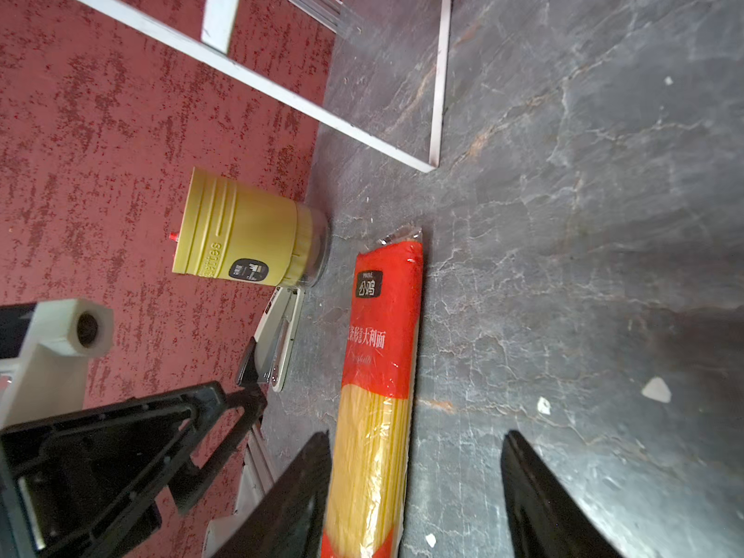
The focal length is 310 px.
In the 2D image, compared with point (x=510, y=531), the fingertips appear higher.
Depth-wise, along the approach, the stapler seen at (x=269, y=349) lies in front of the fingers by 28.8 cm.
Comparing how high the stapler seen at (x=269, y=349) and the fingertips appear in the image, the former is higher.
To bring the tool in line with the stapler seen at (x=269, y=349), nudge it left.
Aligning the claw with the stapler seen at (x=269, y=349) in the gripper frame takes 19.5 cm left and 20.4 cm down.
